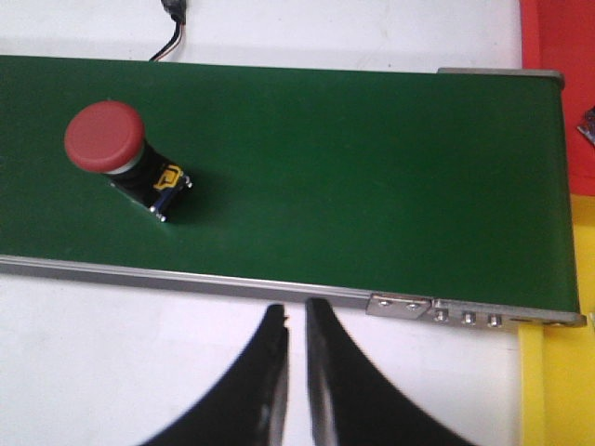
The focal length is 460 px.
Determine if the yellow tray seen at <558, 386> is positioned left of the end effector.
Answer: no
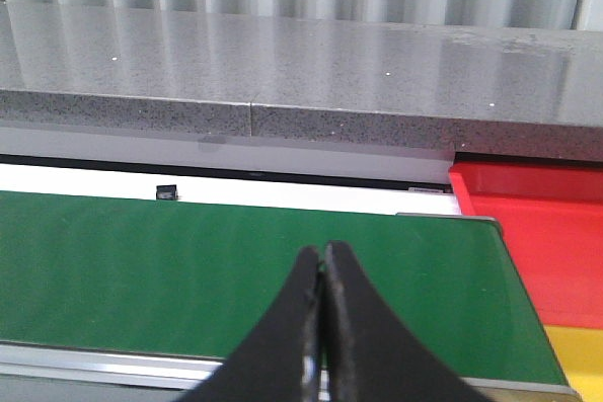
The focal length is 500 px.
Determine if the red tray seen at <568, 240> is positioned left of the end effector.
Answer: no
